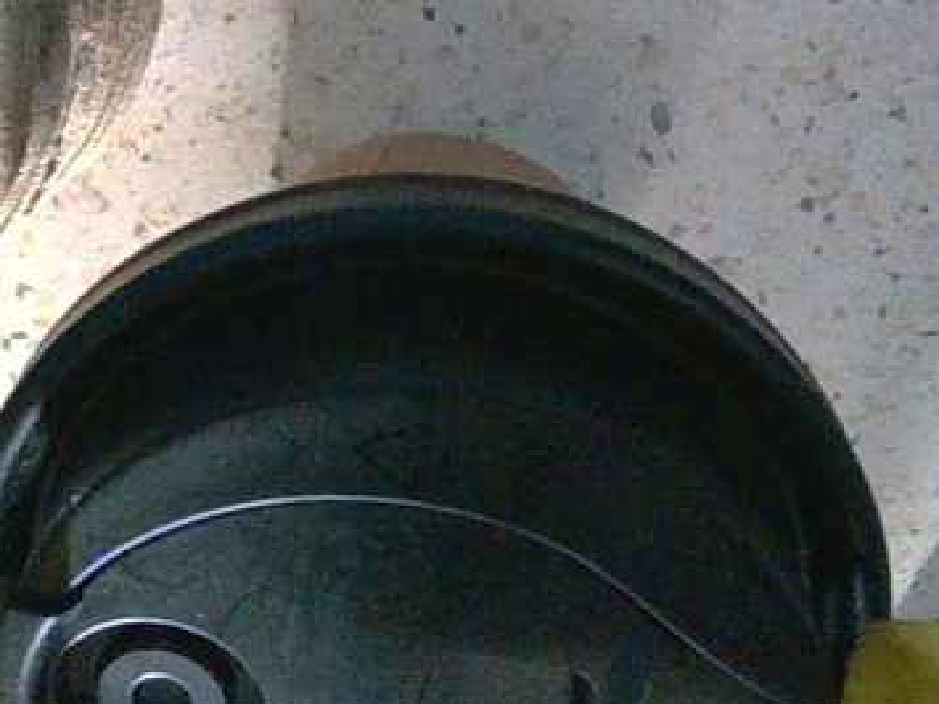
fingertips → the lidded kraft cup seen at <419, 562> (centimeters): 2
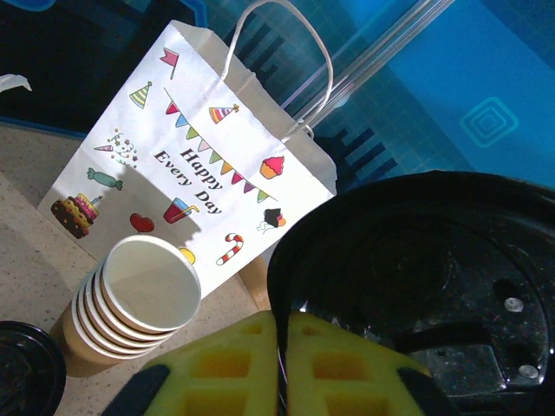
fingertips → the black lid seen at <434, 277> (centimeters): 5
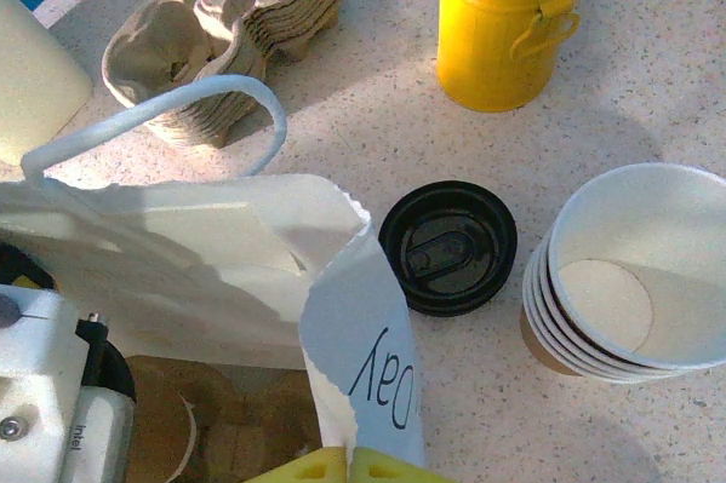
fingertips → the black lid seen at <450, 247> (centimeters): 25
